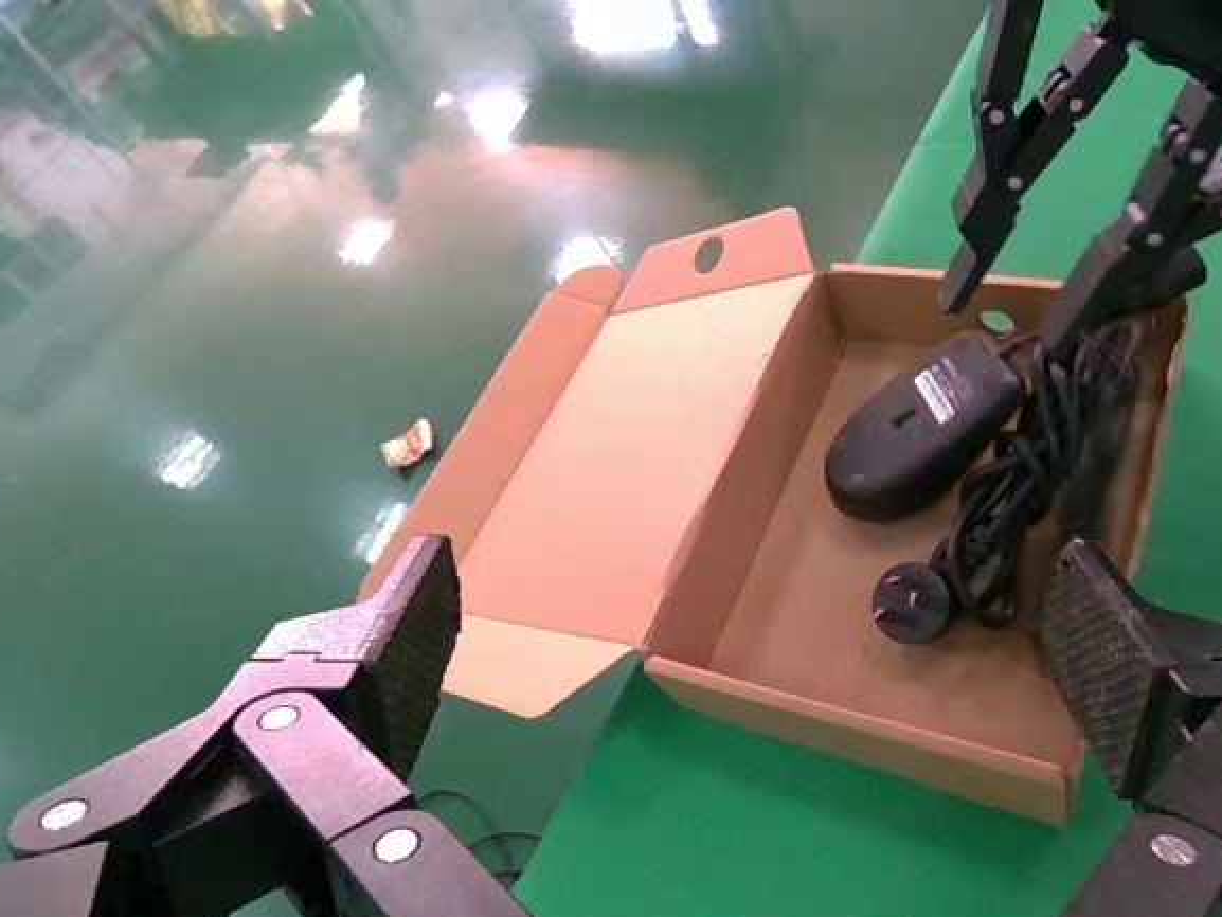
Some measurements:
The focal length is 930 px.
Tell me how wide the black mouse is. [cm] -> ~5.4 cm
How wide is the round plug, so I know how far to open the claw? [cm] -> ~3.5 cm
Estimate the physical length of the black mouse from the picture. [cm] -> ~10.3 cm
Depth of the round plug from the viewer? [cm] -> ~40.0 cm
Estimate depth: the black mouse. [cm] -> ~41.9 cm
